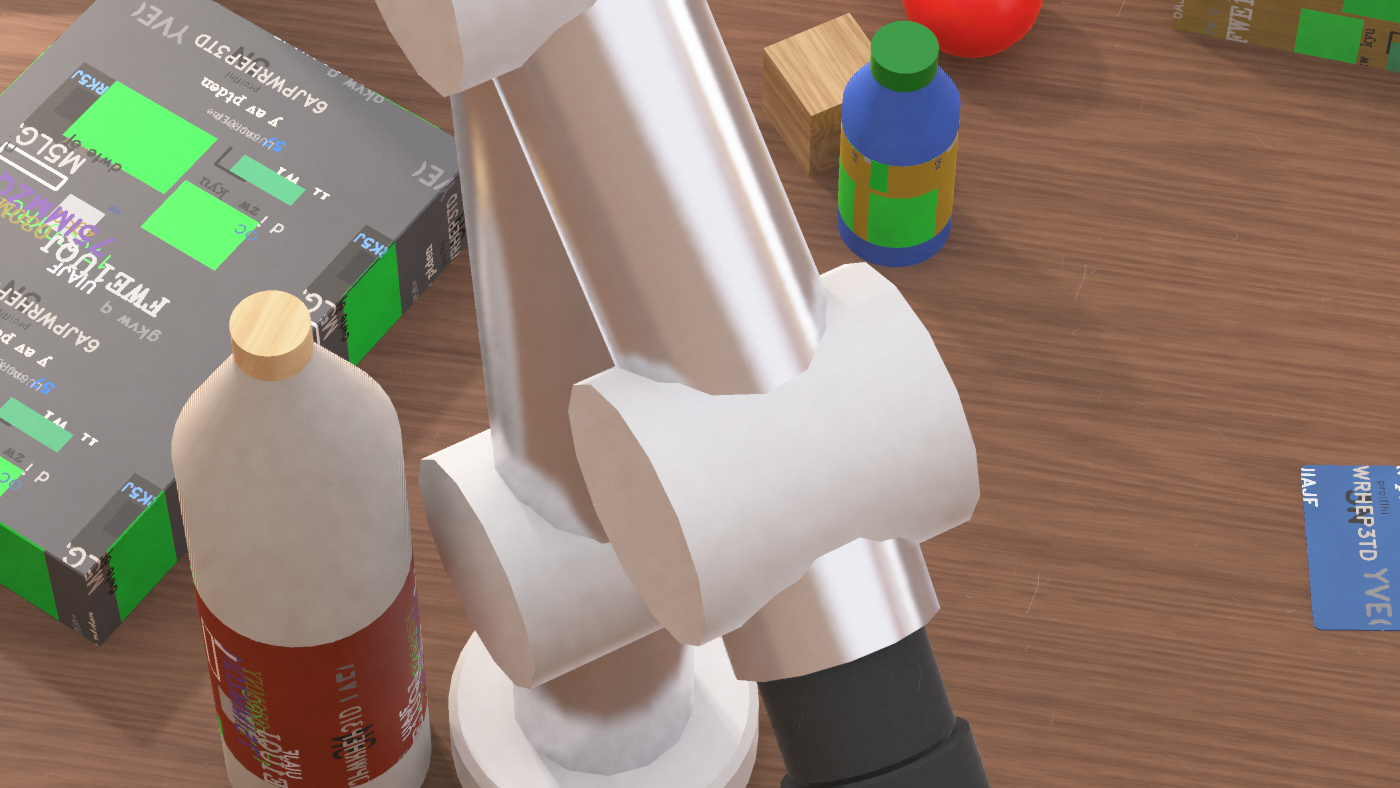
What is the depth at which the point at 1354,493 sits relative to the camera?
1.941 m

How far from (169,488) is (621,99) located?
49.6cm

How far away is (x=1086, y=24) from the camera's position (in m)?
2.096

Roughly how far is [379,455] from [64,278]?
1.077 feet

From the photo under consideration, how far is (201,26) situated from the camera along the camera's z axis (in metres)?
2.021

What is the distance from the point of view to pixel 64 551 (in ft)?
6.089

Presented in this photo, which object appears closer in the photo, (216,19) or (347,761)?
(347,761)

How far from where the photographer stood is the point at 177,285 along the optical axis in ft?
6.352

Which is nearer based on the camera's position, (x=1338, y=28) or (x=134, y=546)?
(x=134, y=546)

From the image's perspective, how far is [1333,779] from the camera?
1.859 metres

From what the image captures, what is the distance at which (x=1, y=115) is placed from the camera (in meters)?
1.991

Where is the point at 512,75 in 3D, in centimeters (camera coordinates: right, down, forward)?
(-6.2, -10.6, 145.6)

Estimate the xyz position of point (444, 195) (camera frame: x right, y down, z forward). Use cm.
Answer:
(-11.5, -8.9, 197.1)

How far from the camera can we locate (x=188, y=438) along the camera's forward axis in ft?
5.448

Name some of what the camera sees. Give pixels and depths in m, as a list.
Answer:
- block [813, 88]: 2.015 m

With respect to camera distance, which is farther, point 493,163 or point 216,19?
point 216,19

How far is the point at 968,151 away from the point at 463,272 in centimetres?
24.5

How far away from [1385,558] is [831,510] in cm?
51.3
